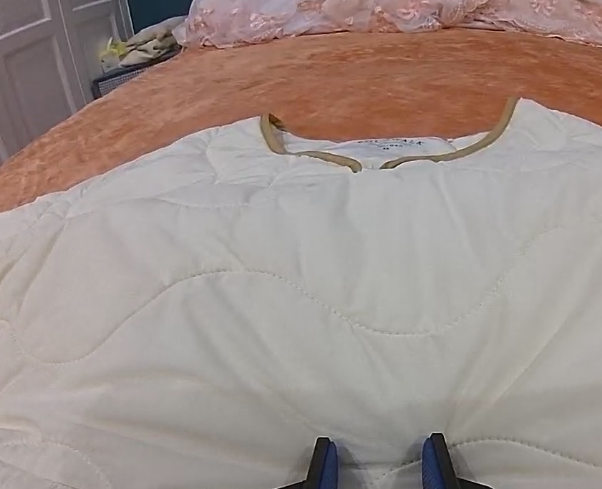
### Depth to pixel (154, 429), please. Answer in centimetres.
11.8cm.

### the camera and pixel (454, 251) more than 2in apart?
Yes.

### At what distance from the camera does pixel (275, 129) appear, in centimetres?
33.0cm.

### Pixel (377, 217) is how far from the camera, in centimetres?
17.0cm.

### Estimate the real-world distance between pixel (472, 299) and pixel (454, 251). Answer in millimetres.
22mm.

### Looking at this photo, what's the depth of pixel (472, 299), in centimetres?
13.2cm.

